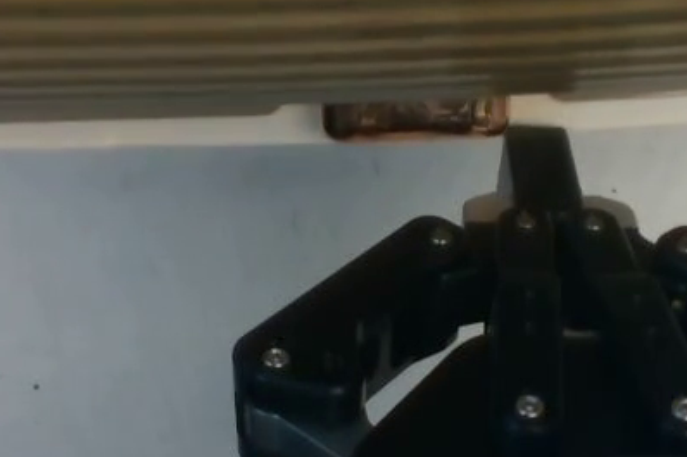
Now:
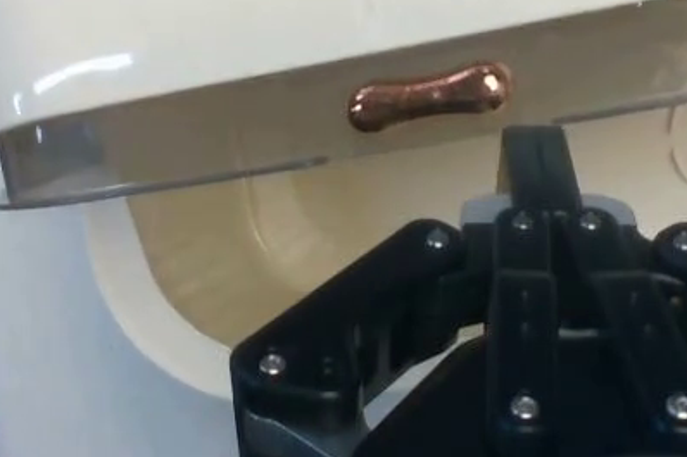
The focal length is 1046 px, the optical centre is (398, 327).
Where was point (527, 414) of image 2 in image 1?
moved
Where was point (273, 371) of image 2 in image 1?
moved
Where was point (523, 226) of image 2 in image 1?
moved
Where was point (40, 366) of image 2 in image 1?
out of view
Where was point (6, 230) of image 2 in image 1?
out of view
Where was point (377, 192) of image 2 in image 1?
out of view
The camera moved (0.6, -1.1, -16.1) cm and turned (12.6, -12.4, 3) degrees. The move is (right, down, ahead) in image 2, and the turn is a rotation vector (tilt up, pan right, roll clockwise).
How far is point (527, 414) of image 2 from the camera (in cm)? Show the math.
In image 1: it moved, so can't triangulate
Depth ~ 13.5 cm
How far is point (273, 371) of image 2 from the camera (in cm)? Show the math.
In image 1: it moved, so can't triangulate
Depth ~ 15.7 cm
